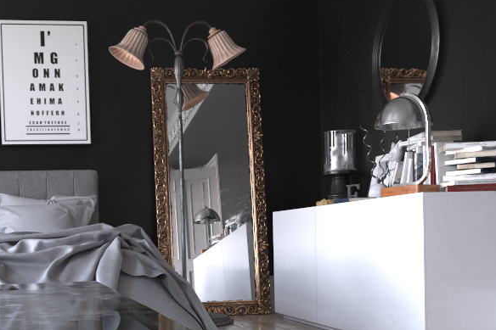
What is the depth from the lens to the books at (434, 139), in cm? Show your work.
Opposite edges: (398, 142), (461, 135)
Physical size parallel to the image plane: about 38.6 cm
Size in the image = sqrt((461 - 398)^2 + (142 - 135)^2) = 63 px
Focal length: about 750 px
Distance = focal length * physical size / size in the image = 750 * 38.6 / 63 = 459.5 cm
